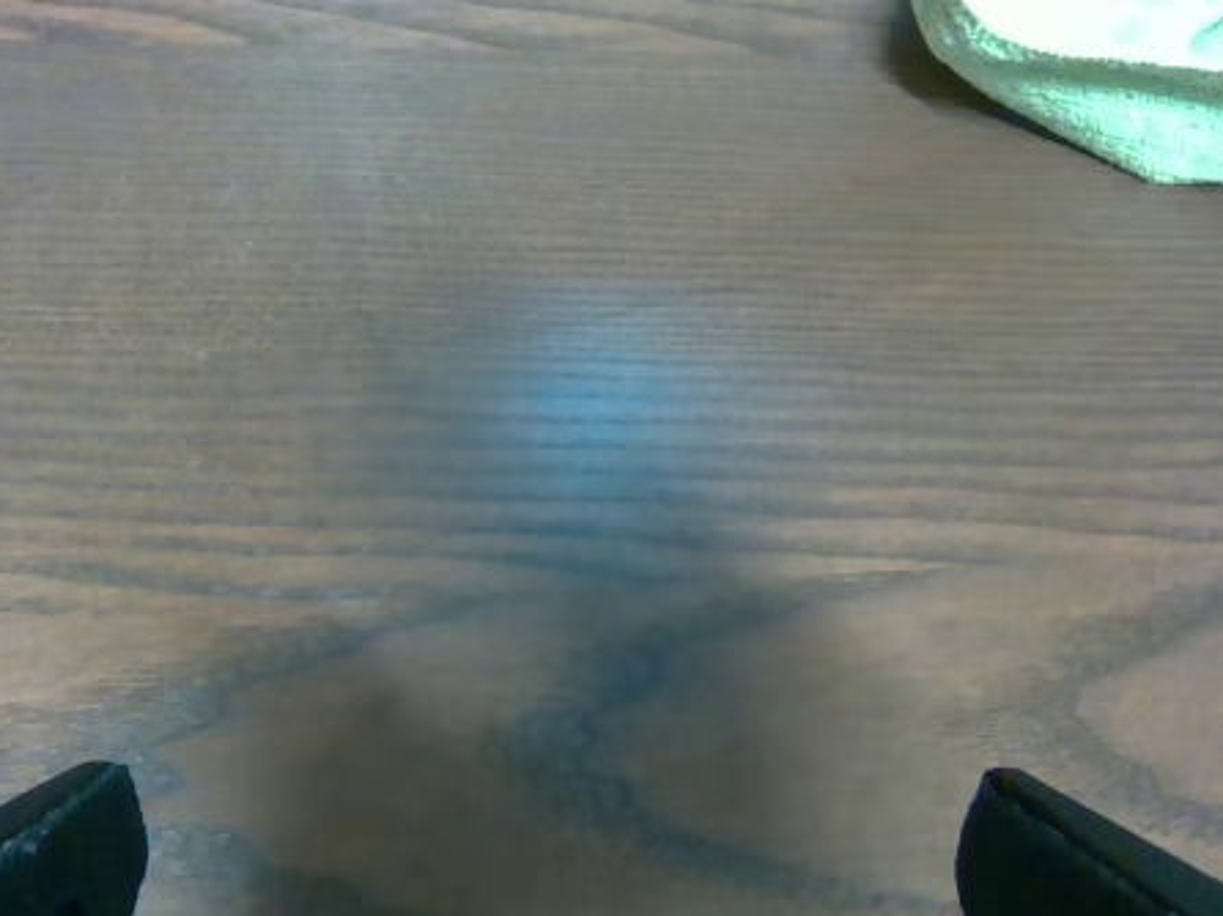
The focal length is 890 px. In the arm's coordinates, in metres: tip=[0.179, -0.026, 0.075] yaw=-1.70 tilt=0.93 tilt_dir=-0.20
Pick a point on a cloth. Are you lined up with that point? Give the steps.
Cloth: pixel (1210, 91)
Going straight down, the gripper lands at: (496, 873)
Offset right in the image ≈ 0.219 m
Offset up in the image ≈ 0.230 m
Image right, in the arm's axes = (cos(yaw), sin(yaw)) = (cos(-1.70), sin(-1.70)) = (-0.129, -0.992)
Image up, in the arm's axes = (-sin(yaw), cos(yaw)) = (0.992, -0.129)
Move = offset right * image right + offset up * image up = 0.219 * (-0.129, -0.992) + 0.230 * (0.992, -0.129) = (0.200, -0.247) m
Goal = tip + move = (0.179, -0.026) + (0.200, -0.247) = (0.379, -0.273) m
Length of the move = sqrt(0.200^2 + (-0.247)^2) = 0.318 m
Lined up (within 0.02 m)? 0.318 >= 0.02, so no
